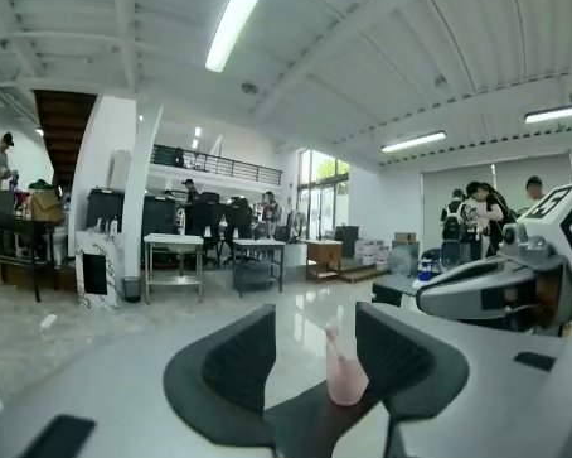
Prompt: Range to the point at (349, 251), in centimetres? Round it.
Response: 597 cm

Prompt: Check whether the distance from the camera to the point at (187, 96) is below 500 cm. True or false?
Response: true

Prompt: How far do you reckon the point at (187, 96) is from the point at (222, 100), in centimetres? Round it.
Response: 61 cm

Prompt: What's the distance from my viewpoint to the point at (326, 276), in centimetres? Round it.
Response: 410 cm

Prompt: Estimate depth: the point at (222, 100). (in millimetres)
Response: 2923 mm

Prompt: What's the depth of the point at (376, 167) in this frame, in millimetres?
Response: 5579 mm

